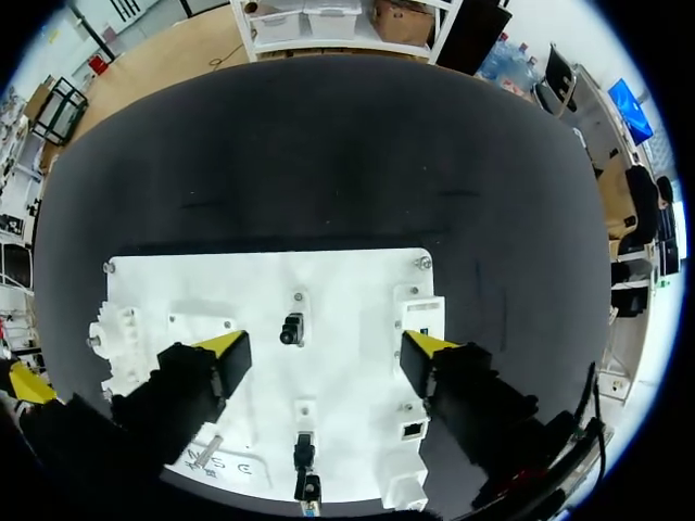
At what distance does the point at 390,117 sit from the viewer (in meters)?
0.174

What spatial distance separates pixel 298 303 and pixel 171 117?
24.1cm

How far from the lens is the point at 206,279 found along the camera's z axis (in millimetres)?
148

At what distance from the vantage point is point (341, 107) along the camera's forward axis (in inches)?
6.84

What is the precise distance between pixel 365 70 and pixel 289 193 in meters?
0.164

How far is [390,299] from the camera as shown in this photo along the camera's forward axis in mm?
150

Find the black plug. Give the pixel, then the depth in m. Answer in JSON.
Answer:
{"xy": [292, 328], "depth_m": 0.111}

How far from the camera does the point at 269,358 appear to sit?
0.470ft

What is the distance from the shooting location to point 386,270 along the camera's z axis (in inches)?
5.99

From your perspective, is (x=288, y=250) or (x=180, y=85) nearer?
(x=288, y=250)

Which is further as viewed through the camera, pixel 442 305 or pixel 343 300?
pixel 343 300

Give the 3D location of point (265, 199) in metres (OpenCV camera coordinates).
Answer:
(-0.051, -0.040, 0.161)

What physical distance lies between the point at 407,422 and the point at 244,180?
0.714ft

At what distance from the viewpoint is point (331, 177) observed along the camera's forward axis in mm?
165

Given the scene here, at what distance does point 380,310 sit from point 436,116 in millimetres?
185

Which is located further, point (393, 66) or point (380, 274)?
point (393, 66)

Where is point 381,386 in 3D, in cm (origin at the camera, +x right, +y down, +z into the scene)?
(3.4, 9.5, 14.2)

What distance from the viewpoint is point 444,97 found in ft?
0.593
